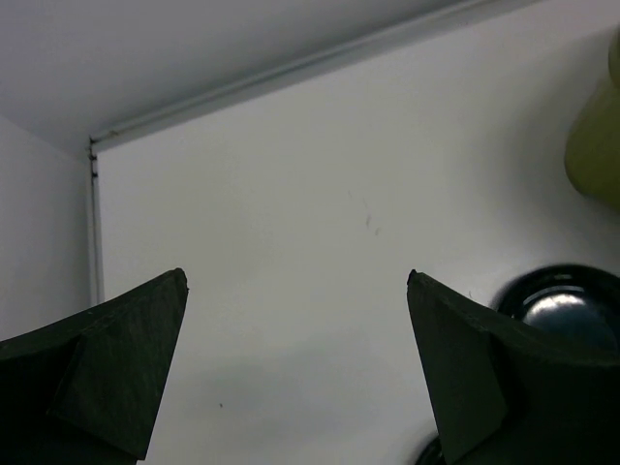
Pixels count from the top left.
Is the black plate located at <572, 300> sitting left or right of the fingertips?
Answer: Right.
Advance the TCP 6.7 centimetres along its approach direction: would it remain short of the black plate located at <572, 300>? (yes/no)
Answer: Yes.
